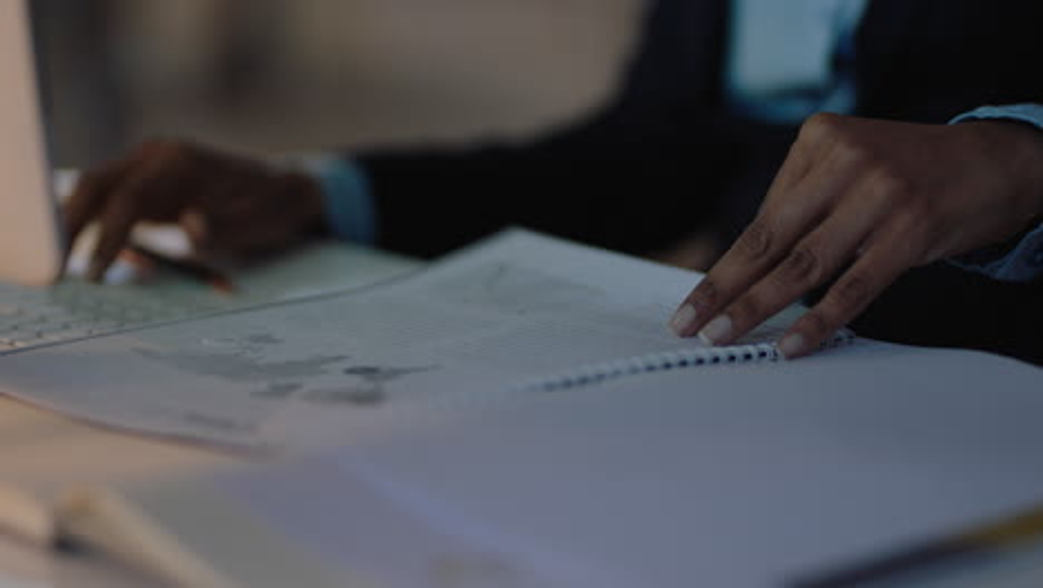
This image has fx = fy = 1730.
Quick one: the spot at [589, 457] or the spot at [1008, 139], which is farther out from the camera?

The spot at [1008, 139] sits farther back.

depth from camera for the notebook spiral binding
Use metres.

The notebook spiral binding sits about 0.871 metres away.

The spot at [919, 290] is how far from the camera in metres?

Roughly 1.067 metres.

